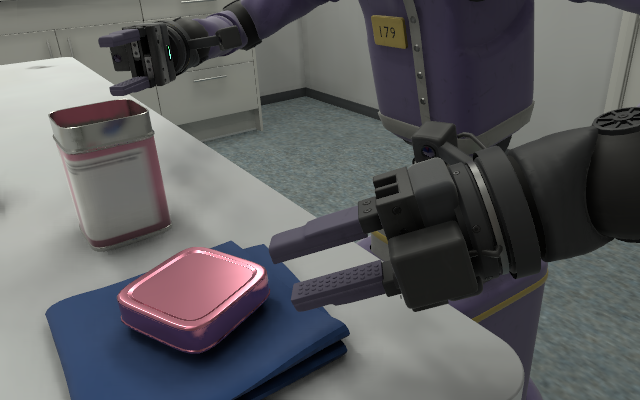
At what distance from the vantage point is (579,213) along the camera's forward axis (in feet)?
0.798

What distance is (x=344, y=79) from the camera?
3.536 metres

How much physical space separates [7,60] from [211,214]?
7.862ft

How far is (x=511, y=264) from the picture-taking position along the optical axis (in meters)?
0.252

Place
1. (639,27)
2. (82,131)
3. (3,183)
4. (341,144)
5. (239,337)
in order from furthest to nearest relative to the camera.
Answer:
(341,144)
(639,27)
(3,183)
(82,131)
(239,337)

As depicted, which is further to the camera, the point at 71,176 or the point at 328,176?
the point at 328,176

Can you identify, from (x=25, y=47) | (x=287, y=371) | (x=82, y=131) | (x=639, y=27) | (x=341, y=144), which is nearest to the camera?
(x=287, y=371)

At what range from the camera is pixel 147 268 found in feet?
1.376

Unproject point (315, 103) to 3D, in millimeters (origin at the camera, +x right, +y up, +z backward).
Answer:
(-34, 723, -3800)

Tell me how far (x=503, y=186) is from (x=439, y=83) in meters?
0.433

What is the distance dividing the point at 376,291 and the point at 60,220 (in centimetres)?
37.1

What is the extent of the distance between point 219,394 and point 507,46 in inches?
21.42

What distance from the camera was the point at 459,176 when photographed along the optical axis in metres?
0.253

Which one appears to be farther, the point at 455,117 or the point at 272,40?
the point at 272,40

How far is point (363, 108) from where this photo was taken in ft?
11.258

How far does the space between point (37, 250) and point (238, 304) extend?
0.251 m

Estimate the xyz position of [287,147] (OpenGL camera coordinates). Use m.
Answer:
(-0.188, 0.304, -2.935)

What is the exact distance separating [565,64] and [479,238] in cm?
223.7

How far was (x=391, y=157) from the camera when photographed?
2.704 m

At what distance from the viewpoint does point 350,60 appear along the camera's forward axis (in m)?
3.418

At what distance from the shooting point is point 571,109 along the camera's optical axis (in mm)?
2198

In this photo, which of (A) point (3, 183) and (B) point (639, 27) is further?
(B) point (639, 27)

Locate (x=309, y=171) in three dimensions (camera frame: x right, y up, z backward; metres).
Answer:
(-0.054, 0.145, -2.585)
